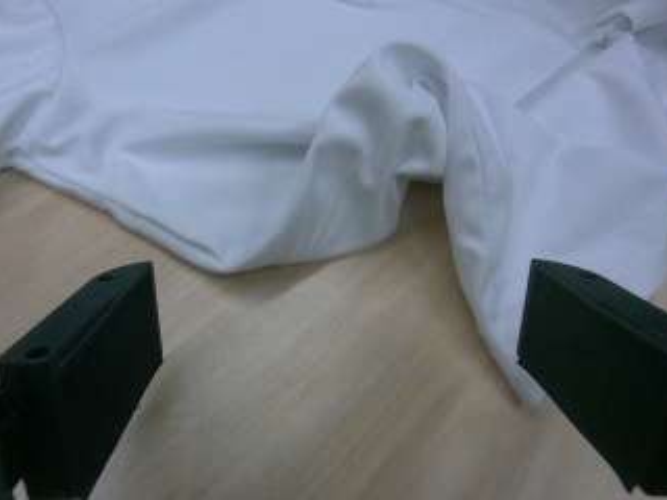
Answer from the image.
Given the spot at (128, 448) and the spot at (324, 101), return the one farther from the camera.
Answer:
The spot at (324, 101), by depth.
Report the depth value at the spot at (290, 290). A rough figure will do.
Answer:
That's 0.13 metres.
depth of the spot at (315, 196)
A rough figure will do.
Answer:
Approximately 0.12 metres.
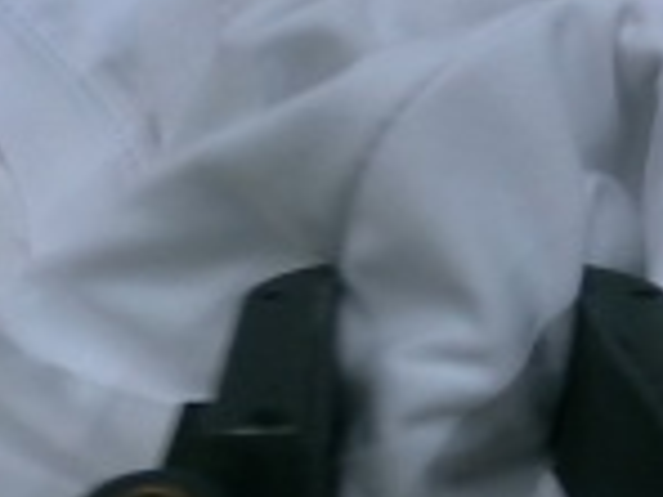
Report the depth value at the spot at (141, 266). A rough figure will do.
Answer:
That's 0.11 metres.
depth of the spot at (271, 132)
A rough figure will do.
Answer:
Approximately 0.11 metres.
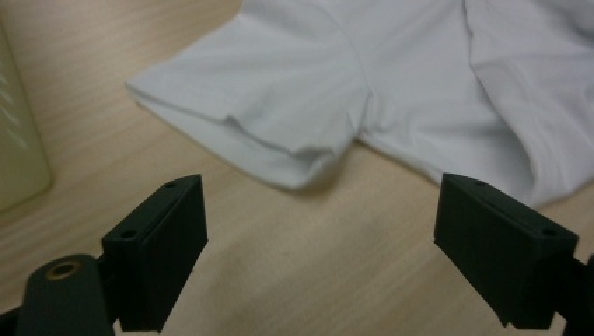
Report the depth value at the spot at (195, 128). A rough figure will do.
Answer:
That's 0.16 metres.
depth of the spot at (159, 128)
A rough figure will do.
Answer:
Approximately 0.16 metres.
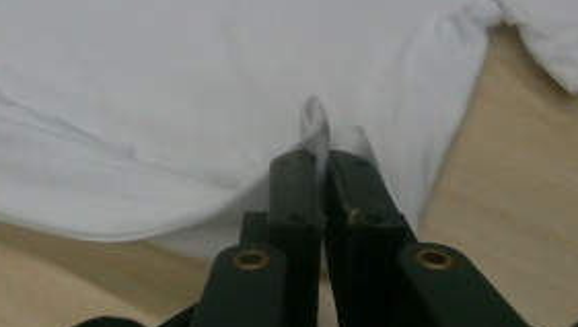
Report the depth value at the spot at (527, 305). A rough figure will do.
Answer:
That's 0.15 metres.
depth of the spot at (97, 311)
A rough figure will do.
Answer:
Approximately 0.14 metres.
